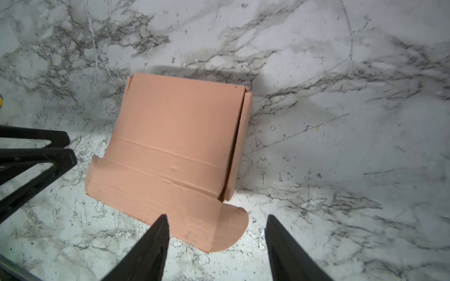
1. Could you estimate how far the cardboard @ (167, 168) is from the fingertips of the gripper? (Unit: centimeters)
7.9cm
